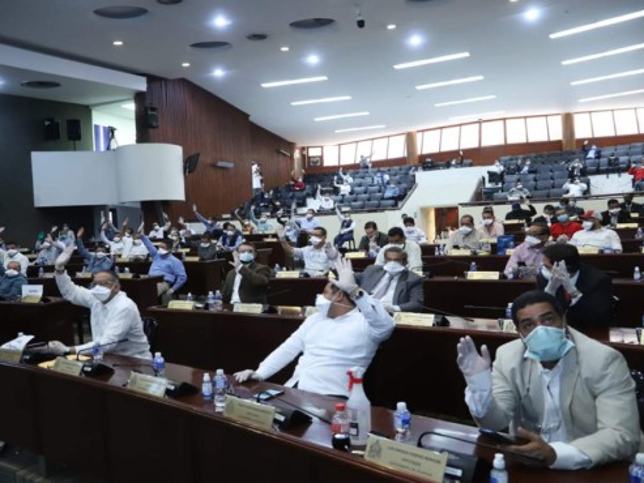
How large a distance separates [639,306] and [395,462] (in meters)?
3.65

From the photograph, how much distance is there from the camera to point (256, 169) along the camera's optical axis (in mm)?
19728

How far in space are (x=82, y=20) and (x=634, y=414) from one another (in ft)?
37.8

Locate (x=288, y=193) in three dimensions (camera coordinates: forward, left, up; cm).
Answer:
(1981, 120, 168)

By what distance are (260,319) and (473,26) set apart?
34.2 feet

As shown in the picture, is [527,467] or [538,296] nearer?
[527,467]

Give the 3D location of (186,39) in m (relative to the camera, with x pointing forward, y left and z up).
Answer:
(12.25, 2.97, 4.41)

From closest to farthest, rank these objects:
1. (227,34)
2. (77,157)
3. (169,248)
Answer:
1. (169,248)
2. (227,34)
3. (77,157)

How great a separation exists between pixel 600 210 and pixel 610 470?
10.9 meters

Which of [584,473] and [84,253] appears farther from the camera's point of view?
[84,253]

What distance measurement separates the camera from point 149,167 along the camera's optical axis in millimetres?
14385

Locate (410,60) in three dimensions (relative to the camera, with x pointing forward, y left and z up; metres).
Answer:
(14.59, -2.29, 4.67)

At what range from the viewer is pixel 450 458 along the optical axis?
169 centimetres

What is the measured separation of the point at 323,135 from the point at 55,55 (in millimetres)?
12616

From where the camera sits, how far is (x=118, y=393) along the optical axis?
2675mm

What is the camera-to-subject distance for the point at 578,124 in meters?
22.1

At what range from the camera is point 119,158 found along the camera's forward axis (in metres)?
14.6

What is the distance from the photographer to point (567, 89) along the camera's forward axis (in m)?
18.0

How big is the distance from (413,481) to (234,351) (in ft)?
9.82

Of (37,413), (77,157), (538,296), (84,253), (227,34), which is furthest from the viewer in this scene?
(77,157)

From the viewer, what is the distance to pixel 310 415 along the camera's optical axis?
2230mm

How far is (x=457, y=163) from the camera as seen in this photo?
17.4 metres

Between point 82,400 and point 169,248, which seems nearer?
point 82,400
